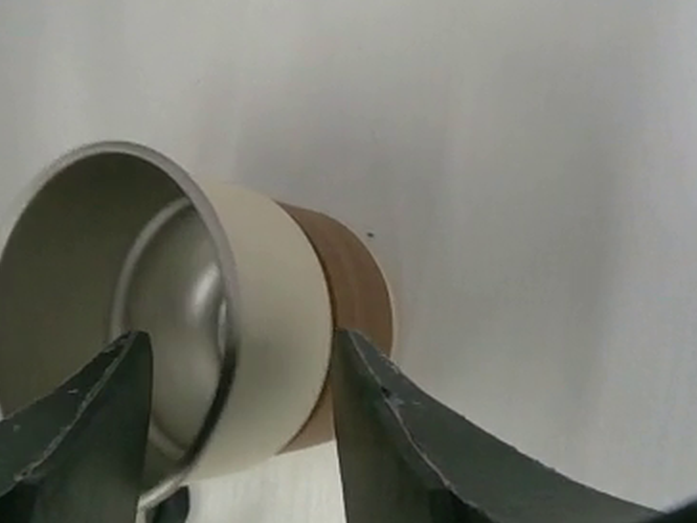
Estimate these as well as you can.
the spot at 648,10 observed depth: 7.2 inches
larger camera distance the spot at 134,391 or the spot at 498,443: The spot at 134,391
depth to the spot at 259,366: 5.2 inches
distance from camera to the spot at 215,518: 9.1 inches
depth to the spot at 525,397: 7.4 inches
camera range to the spot at 514,359: 7.5 inches
